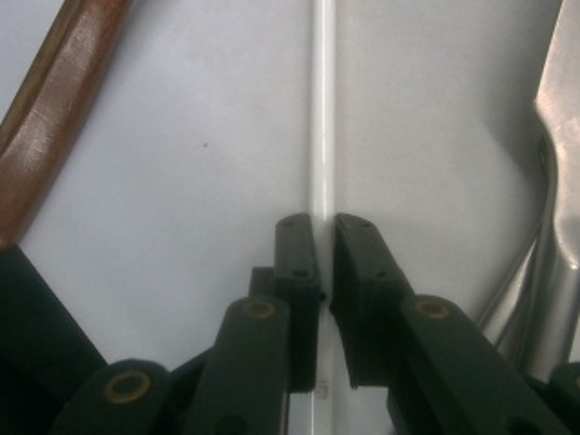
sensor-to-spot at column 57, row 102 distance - 5 in
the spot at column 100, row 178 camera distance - 5 in
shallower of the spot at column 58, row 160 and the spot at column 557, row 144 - the spot at column 557, row 144
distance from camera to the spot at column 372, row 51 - 4 in
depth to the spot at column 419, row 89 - 4 in
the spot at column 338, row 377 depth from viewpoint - 4 in
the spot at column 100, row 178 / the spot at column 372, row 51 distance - 3 in
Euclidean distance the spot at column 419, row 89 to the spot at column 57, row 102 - 4 in
